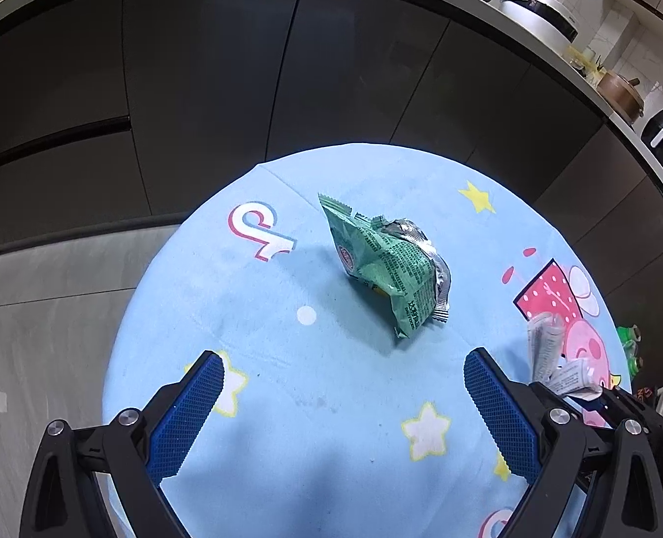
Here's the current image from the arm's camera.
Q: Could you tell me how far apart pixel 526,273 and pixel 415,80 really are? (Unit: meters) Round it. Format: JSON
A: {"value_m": 0.58}
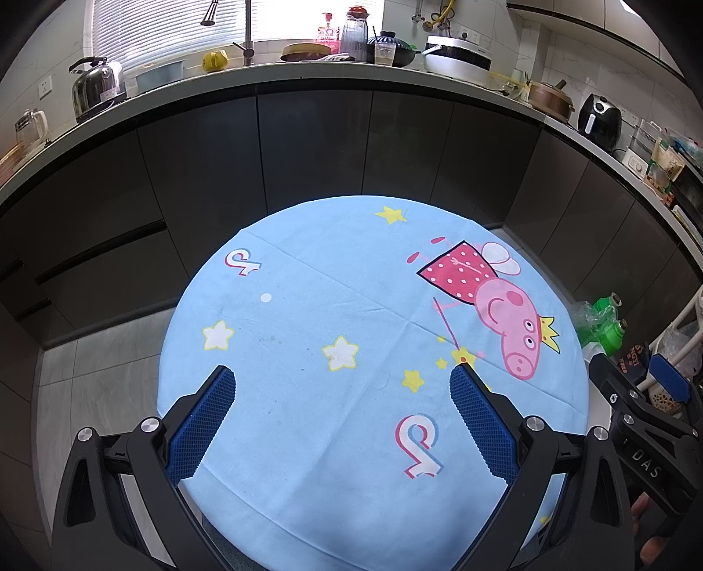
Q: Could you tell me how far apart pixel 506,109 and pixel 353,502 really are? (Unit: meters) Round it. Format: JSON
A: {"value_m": 1.36}
